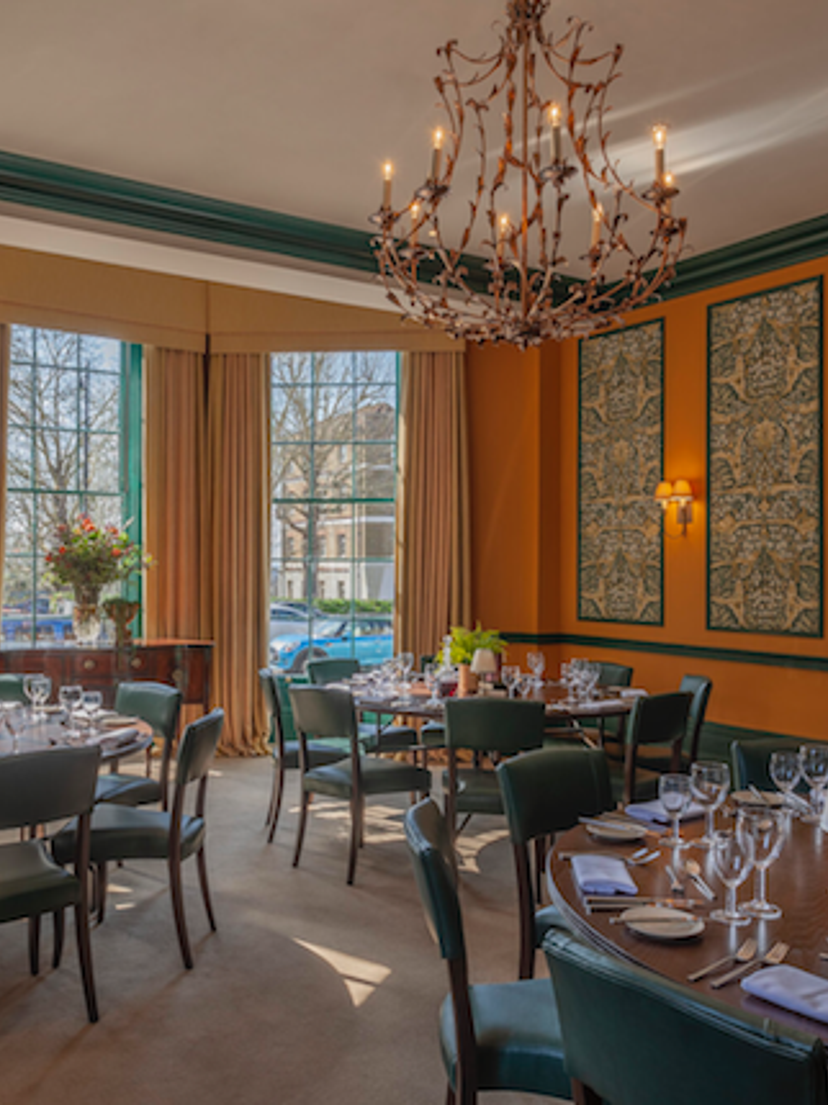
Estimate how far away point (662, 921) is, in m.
2.06
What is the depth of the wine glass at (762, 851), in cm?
213.9
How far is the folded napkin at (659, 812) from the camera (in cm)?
297.0
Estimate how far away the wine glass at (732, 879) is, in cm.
208.0
